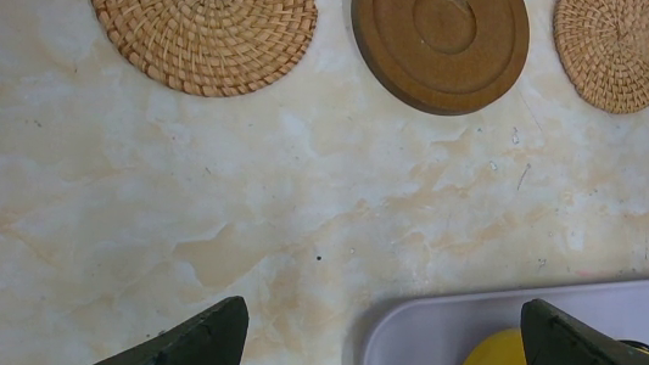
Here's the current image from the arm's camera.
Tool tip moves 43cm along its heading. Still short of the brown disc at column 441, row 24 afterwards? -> no
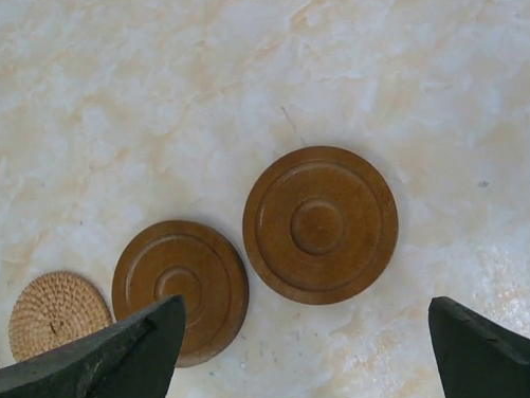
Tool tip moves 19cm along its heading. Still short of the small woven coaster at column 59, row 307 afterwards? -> no
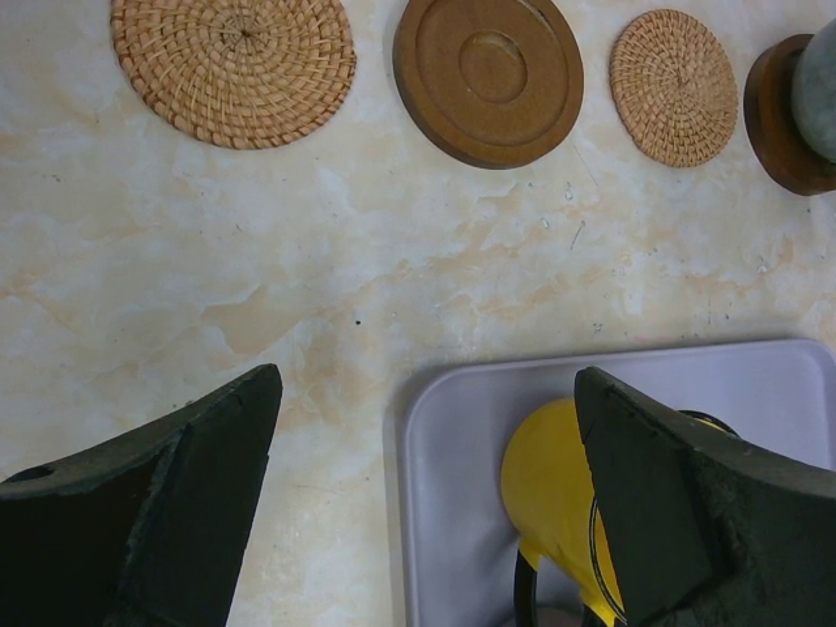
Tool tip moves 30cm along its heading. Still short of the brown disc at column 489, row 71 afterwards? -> no
